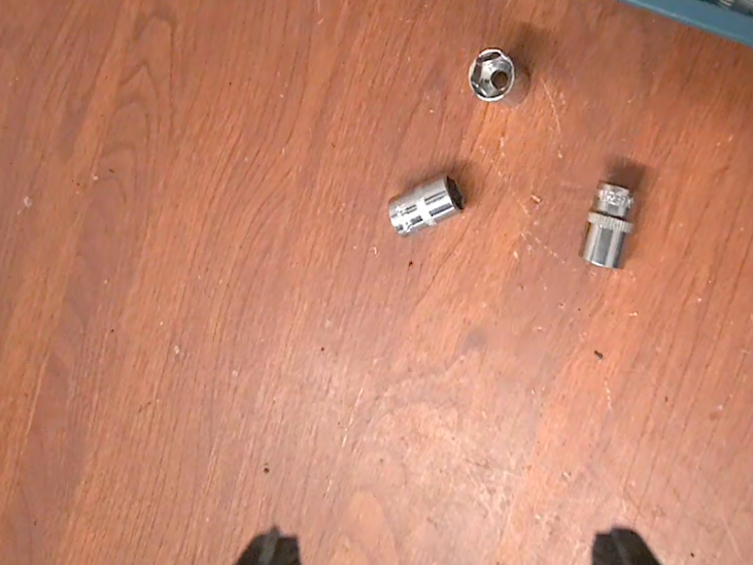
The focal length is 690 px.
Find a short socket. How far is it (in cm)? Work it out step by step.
Location: (416, 210)
Opposite edges: (391, 222), (458, 190)
Size in the image = √((458 − 391)² + (222 − 190)²) = 74 px
Actual size ≈ 2.8 cm
Depth = focal length × actual size ÷ size in the image = 690 × 2.8 ÷ 74 = 26.1 cm
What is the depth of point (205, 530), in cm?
29.9
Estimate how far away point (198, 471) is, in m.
0.30
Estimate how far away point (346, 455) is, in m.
0.28
